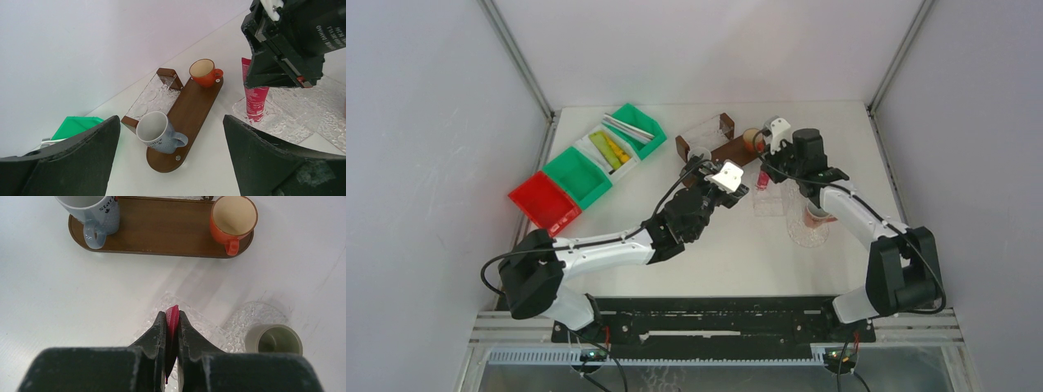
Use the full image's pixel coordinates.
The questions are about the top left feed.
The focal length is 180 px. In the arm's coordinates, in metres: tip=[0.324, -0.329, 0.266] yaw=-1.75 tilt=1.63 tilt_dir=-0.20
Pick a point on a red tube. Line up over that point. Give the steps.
Red tube: at (255, 96)
Going straight down, the gripper lands at: (223, 195)
Offset right in the picture ≈ 0.093 m
Offset up in the picture ≈ 0.103 m
Picture right, in the arm's axes = (cos(yaw), sin(yaw)) = (cos(-1.75), sin(-1.75)) = (-0.178, -0.984)
Picture up, in the arm's axes = (-sin(yaw), cos(yaw)) = (0.984, -0.178)
Move = offset right × picture right + offset up × picture up = 0.093 × (-0.178, -0.984) + 0.103 × (0.984, -0.178) = (0.085, -0.110) m
Target = tip + move = (0.324, -0.329) + (0.085, -0.110) = (0.409, -0.439) m
Distance to move = √(0.085² + (-0.110)²) = 0.139 m
Already lined up (within 0.02 m)? 0.139 ≥ 0.02, so no
